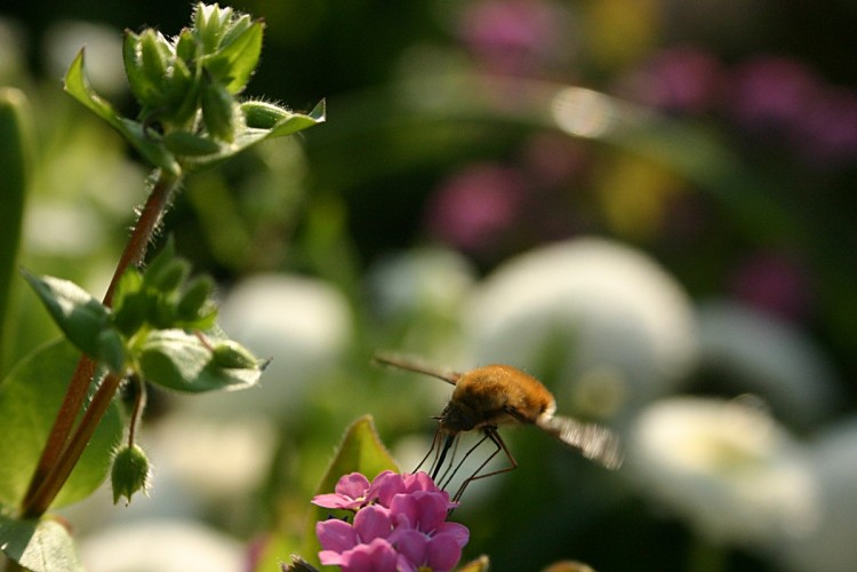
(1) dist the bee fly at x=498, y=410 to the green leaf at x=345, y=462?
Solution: 0.6 inches
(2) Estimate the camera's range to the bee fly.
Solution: 7.3 inches
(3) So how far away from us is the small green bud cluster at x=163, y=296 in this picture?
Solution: 6.2 inches
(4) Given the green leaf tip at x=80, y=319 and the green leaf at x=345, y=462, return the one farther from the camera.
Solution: The green leaf
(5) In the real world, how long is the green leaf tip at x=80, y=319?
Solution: 0.4 inches
